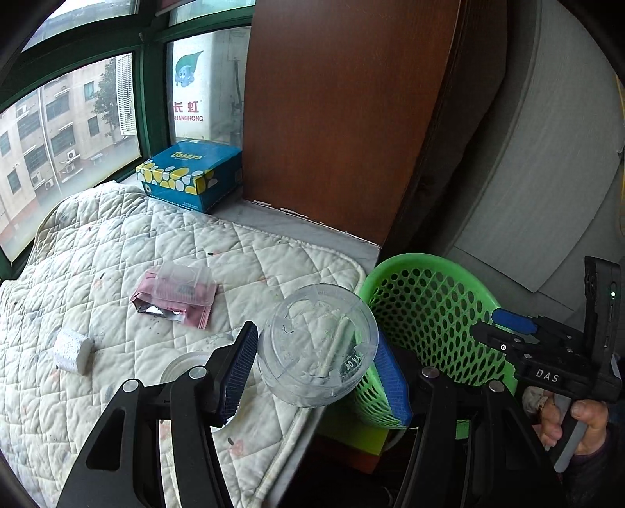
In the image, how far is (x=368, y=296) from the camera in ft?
0.894

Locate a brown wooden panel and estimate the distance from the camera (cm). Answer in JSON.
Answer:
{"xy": [332, 109], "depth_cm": 29.3}

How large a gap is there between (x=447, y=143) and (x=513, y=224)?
10.74 inches

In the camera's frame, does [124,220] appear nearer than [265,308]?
No

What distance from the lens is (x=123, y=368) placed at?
0.214 metres

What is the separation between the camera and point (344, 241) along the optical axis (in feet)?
1.385

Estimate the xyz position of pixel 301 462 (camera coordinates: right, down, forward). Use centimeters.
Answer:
(-1.1, 20.7, 19.2)

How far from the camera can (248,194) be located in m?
0.464

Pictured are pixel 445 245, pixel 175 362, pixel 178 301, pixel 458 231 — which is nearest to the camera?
pixel 175 362

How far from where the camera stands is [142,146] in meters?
0.559

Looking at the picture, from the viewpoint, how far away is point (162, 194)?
431mm

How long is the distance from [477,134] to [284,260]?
61.2 cm

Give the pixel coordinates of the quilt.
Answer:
[98,250]

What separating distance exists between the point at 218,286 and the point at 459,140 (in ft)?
2.089

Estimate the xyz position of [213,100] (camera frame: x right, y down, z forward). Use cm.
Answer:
(-37.5, -62.8, 69.6)

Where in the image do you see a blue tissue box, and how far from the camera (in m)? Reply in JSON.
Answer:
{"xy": [191, 172], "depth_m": 0.380}

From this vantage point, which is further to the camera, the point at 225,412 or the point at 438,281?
the point at 438,281

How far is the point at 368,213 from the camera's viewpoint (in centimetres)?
38.9

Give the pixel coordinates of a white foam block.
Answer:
(72,350)

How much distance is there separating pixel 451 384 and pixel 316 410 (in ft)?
0.685

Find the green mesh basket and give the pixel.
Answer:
(434, 281)

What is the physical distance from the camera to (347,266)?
0.371 m

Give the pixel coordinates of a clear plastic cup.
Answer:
(318, 344)
